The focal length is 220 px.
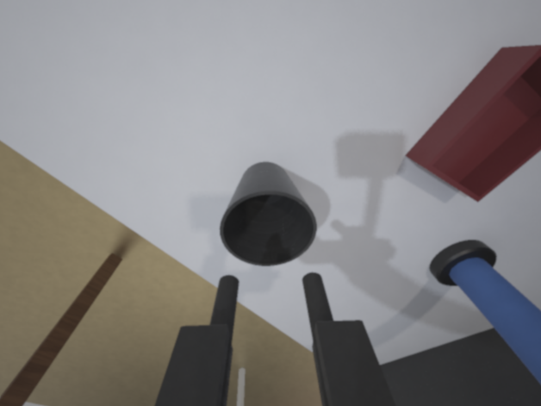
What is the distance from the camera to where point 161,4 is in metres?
0.173

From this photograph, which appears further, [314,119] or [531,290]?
[531,290]

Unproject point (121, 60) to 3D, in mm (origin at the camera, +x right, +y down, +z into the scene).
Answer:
(-131, -125, 191)

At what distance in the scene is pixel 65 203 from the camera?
1.243 m

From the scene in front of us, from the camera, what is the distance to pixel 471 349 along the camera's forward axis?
49.2 cm

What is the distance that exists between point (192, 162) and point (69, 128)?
121mm

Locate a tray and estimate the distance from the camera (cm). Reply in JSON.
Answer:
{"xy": [496, 130], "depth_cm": 24.0}

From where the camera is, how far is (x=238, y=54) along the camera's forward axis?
193mm

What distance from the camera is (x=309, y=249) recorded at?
1.077 ft

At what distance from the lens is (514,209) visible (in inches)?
12.06

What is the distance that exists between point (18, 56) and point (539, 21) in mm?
454

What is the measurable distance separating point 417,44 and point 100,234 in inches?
67.83

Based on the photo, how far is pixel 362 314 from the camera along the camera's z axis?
0.434m

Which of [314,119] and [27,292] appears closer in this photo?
[314,119]

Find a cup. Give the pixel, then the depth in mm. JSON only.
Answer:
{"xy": [267, 218], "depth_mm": 256}

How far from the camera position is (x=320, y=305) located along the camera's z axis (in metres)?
0.120

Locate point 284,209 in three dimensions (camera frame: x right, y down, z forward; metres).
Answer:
(0.017, 0.008, 0.254)

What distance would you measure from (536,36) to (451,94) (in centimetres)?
7.4

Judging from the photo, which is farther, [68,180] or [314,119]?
[68,180]
